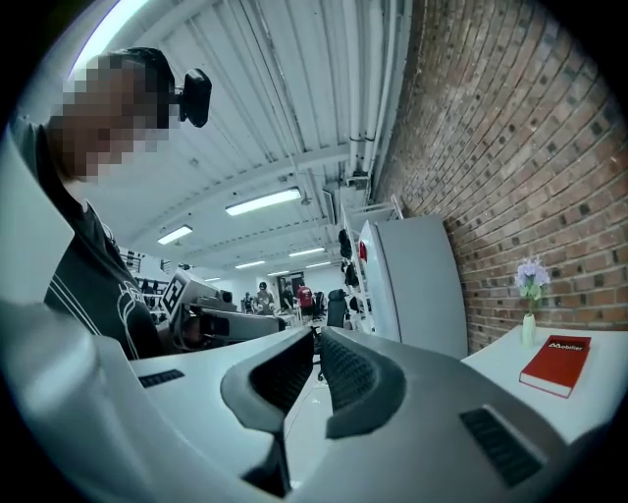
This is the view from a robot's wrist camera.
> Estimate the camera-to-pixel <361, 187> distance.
It's roughly 7.4 ft from the lens.
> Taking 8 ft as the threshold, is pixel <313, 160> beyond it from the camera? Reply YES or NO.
NO
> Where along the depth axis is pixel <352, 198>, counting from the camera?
Approximately 8.4 ft.
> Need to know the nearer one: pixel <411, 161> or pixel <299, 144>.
Pixel <411, 161> is nearer.
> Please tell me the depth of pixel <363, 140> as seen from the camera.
Maybe 4.8 ft.
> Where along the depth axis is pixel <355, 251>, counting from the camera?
The camera is 4.9 ft from pixel <355, 251>.
